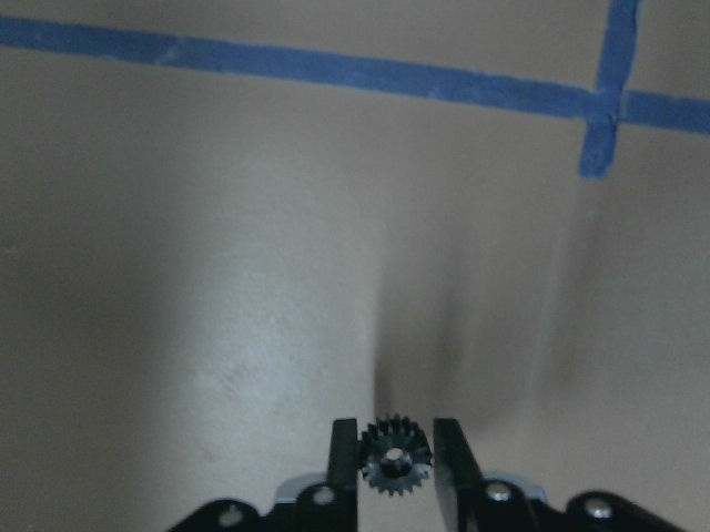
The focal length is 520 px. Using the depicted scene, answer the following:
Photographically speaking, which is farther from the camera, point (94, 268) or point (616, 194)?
point (94, 268)

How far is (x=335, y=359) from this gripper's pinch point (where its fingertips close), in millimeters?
35

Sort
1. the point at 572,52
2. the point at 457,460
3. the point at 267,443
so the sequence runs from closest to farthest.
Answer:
the point at 457,460, the point at 572,52, the point at 267,443

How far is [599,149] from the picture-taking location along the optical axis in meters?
0.159

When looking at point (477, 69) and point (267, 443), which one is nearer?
point (477, 69)

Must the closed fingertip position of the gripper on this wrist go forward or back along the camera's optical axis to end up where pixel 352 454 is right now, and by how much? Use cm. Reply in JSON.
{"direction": "back", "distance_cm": 2.5}

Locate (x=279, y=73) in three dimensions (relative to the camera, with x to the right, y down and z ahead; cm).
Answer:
(-2.5, -6.2, 16.7)

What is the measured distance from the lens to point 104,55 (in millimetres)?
173

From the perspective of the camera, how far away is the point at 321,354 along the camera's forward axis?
17.5 cm

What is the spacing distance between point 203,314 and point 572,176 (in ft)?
0.424

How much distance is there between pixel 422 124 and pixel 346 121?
0.079ft

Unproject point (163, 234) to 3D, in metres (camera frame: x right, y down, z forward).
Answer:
(-0.066, -0.011, 0.177)

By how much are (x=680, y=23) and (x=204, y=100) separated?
0.149 metres

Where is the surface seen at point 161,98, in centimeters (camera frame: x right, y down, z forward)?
(-6.5, -5.6, 17.2)

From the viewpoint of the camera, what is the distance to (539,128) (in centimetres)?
16.0

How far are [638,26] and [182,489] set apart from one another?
0.704 ft

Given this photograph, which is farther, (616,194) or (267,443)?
(267,443)

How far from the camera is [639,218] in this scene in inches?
6.28

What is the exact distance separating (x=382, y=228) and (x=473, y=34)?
0.217ft

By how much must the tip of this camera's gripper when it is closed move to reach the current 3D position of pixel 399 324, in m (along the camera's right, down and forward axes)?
(0.002, -0.038, 0.011)

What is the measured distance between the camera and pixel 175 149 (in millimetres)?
173

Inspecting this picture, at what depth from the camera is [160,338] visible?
181mm

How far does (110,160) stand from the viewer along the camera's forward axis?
17.6 cm

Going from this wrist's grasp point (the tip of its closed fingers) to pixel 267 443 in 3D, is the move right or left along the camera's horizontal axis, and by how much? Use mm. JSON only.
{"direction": "left", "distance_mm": 43}

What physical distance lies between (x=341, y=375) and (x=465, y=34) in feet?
0.382

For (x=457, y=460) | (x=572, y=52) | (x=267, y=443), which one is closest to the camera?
(x=457, y=460)

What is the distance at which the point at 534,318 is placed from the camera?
6.54 inches
